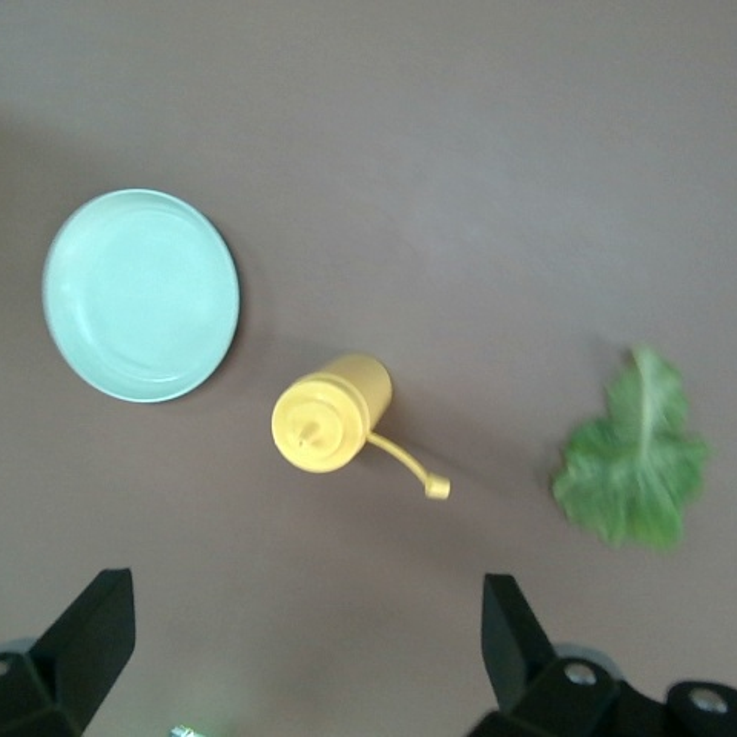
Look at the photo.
The off-center distance of the green lettuce leaf at (624, 484) from the gripper centerline is 0.242 meters to the right.
The end-effector-frame vertical offset from the gripper line to the yellow squeeze bottle at (324, 418) comes out to 0.004 meters up.
The camera is separated from the yellow squeeze bottle at (324, 418) by 0.382 meters.
Ignoring sideways offset, the green lettuce leaf at (624, 484) is ahead of the fingertips along the gripper's axis by 0.325 meters.
